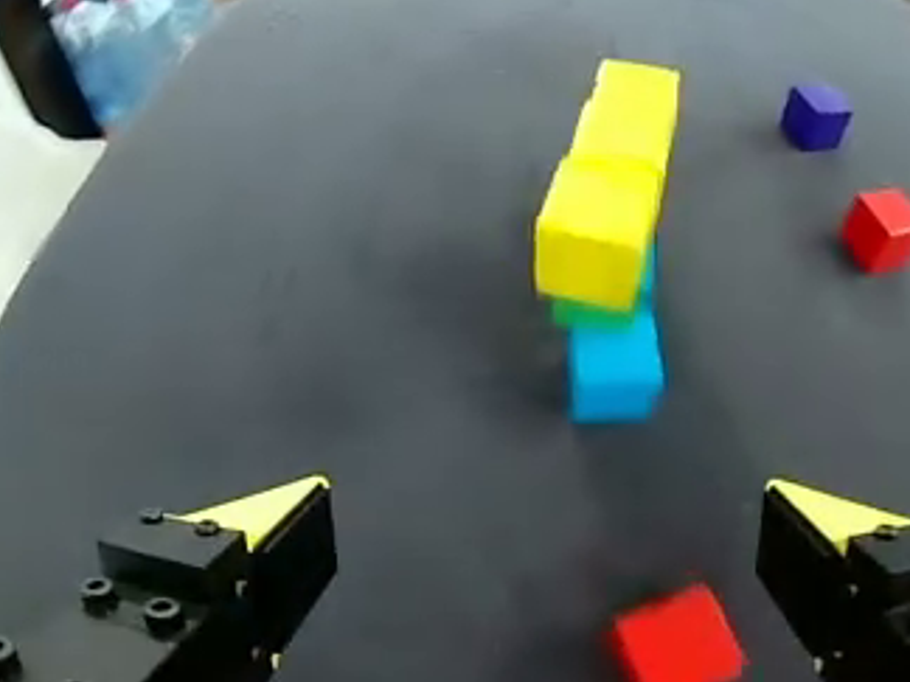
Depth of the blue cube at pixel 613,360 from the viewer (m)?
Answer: It's roughly 0.202 metres from the lens.
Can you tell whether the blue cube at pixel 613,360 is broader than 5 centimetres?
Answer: no
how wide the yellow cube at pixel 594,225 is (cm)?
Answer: Looks like 3.1 centimetres.
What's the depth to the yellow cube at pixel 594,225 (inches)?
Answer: Around 6.3 inches.
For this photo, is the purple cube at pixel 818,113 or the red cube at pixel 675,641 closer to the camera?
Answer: That would be the red cube.
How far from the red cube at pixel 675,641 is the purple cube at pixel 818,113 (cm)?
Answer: Best guess: 28.4 centimetres.
